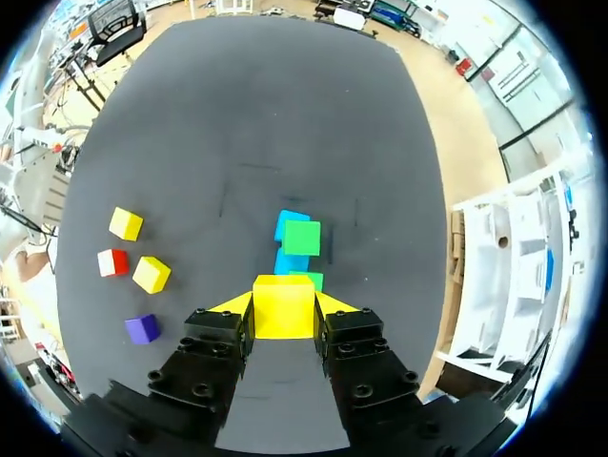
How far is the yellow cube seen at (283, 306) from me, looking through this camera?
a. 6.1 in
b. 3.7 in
b.
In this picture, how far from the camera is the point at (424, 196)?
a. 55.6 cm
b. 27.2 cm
b.
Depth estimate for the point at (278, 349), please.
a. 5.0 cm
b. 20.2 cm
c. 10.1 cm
b.
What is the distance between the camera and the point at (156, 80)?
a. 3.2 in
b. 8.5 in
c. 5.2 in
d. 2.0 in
b.
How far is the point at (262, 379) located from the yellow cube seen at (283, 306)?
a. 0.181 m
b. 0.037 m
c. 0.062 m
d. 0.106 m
a.
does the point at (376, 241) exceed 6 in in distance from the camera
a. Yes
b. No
a.
